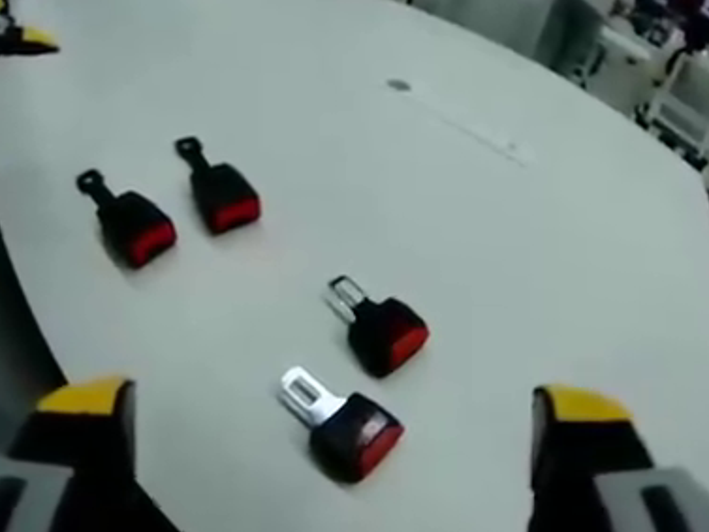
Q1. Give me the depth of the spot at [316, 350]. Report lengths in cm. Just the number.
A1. 29.3

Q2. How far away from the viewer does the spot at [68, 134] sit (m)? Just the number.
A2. 0.383

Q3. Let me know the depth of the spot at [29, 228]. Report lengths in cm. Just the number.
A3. 29.0

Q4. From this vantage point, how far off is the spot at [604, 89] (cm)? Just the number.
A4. 232.6

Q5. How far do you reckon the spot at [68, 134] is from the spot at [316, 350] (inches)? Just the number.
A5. 16.0

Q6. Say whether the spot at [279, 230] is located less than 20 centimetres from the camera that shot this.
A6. no

